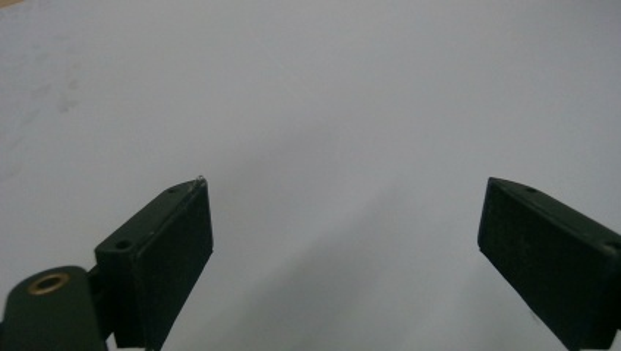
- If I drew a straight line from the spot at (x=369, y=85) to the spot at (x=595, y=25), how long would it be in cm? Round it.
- 18 centimeters
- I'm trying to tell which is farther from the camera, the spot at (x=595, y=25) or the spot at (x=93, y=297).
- The spot at (x=595, y=25)
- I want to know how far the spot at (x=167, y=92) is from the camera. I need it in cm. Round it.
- 21 centimeters
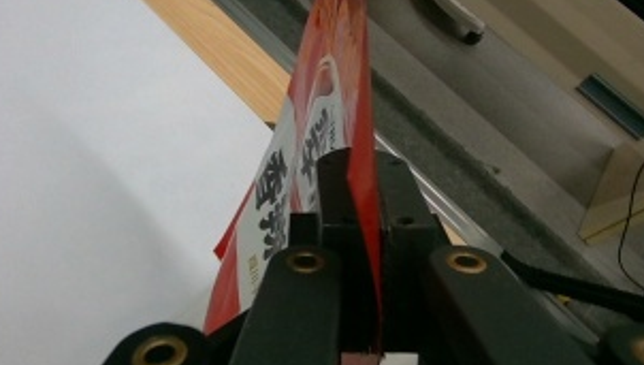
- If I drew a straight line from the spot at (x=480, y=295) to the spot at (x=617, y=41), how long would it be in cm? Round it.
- 132 centimeters
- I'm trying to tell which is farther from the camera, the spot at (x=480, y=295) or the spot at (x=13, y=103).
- The spot at (x=13, y=103)
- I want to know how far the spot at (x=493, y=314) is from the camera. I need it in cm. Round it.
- 6 centimeters
